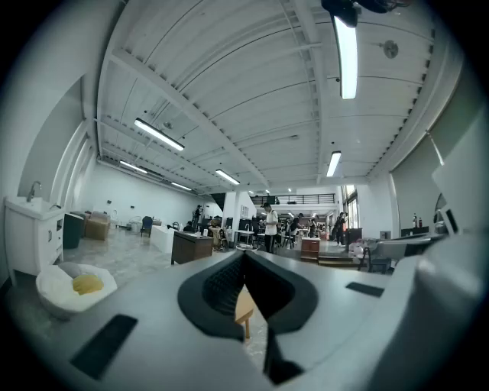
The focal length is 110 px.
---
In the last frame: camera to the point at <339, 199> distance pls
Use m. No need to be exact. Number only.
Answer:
4.5
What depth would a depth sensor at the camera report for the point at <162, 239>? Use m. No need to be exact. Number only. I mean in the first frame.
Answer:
2.8
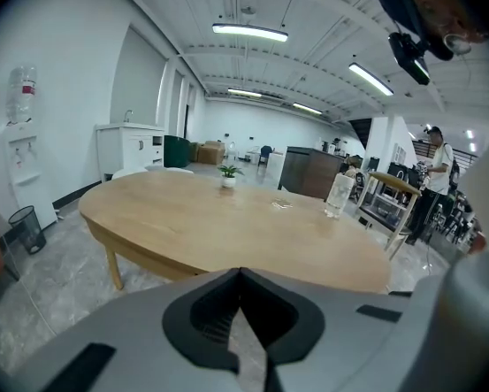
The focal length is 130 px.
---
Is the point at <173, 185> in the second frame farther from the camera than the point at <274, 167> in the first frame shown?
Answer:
no
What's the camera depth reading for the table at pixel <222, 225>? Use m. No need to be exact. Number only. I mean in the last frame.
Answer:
0.3
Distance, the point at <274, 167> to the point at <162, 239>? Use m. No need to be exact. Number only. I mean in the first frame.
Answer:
4.0
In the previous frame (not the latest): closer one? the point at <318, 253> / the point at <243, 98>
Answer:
point at <243, 98>
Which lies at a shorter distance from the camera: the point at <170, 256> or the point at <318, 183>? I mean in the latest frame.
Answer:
point at <170, 256>
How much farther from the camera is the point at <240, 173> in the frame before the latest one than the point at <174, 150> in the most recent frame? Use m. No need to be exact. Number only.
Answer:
1.7
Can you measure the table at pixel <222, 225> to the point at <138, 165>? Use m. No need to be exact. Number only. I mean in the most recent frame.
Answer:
1.9
